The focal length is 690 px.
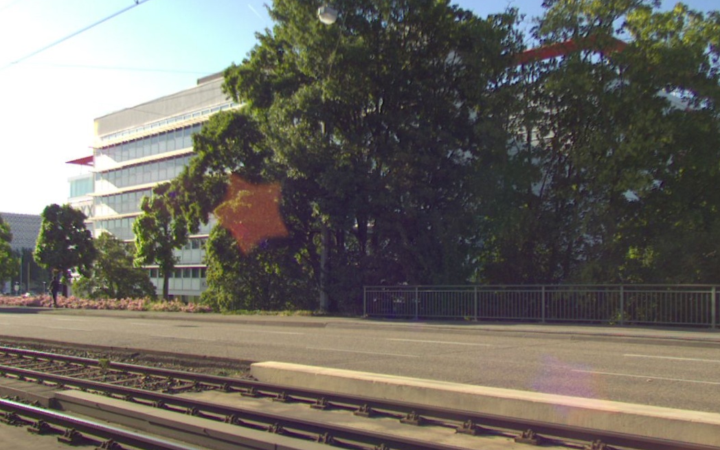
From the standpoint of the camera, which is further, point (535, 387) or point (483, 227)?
point (483, 227)

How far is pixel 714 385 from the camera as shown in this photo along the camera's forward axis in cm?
1026

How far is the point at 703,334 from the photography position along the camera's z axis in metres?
18.4

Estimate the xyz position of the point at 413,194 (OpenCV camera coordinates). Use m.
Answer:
(2.01, -1.13, 26.50)

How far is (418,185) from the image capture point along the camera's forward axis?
26.8m

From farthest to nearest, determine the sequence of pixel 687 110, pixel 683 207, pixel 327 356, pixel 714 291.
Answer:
pixel 687 110 > pixel 683 207 > pixel 714 291 > pixel 327 356

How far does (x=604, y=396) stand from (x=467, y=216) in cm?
1930

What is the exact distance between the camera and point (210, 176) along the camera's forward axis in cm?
2987

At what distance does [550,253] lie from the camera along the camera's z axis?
2833cm

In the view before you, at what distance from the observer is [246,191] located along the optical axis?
29.3m

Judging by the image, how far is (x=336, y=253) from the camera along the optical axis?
1302 inches

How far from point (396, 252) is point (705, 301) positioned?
10.4 metres

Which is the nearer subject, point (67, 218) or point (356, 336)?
point (356, 336)

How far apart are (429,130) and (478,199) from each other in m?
4.27

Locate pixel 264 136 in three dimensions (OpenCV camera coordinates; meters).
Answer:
(-4.31, -3.85, 30.73)

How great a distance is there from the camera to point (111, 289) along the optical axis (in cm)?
6864

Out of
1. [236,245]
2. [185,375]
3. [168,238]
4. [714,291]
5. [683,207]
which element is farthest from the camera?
[168,238]

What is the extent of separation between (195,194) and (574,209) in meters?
16.1

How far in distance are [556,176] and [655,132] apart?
5.66 meters

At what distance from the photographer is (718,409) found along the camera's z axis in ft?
27.0

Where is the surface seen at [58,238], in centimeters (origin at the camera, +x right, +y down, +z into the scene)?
(-1946, 79, 4320)

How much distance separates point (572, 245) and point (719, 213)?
5.07 m
